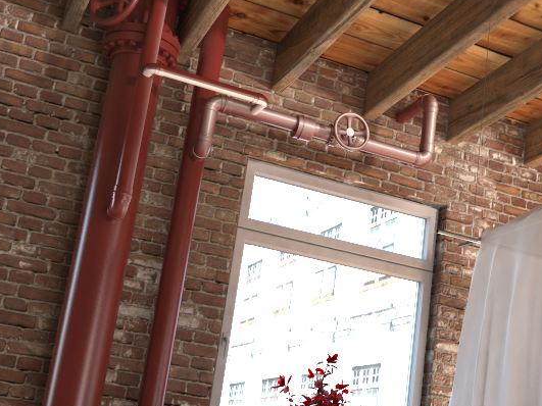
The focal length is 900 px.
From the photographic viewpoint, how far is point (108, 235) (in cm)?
429

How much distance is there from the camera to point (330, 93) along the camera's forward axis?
527cm

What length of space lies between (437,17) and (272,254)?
1.56m

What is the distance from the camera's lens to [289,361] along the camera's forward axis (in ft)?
16.1

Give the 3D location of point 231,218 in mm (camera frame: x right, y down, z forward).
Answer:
(-211, 86, 4874)

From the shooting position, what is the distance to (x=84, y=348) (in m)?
4.14

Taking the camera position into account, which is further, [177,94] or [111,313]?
[177,94]

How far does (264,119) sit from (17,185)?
4.12 feet

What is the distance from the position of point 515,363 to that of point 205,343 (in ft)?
6.02

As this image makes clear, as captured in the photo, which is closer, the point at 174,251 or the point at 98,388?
the point at 98,388

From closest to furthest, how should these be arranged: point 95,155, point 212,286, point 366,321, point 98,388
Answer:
point 98,388 → point 95,155 → point 212,286 → point 366,321

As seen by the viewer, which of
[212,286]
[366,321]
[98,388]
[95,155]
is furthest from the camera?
[366,321]

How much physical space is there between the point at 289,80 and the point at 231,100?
536 mm

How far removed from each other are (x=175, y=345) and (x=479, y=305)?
1665 millimetres

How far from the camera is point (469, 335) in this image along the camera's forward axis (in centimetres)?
368

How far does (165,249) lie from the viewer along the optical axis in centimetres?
450

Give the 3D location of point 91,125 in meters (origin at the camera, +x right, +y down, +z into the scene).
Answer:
(-0.92, -0.39, 4.71)

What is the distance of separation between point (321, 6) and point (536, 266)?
192cm

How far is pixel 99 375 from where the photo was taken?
416 centimetres

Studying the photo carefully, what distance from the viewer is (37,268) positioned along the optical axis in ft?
14.6

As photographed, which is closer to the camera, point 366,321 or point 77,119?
point 77,119

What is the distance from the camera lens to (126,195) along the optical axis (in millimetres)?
4198

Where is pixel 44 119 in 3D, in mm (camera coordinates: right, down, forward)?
(-1133, -415, 4630)
